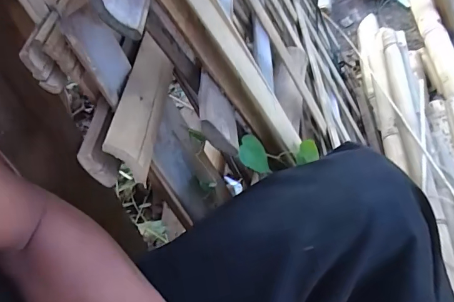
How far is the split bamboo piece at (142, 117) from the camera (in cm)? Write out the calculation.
Endpoints: (146, 32), (143, 184)
True size ≈ 13.9 cm
Size in pixels = √((146 − 143)² + (184 − 32)²) = 152 px
Focal length ≈ 410 px
Distance from the camera = focal length × true size ÷ size in pixels = 410 × 13.9 ÷ 152 = 37.5 cm
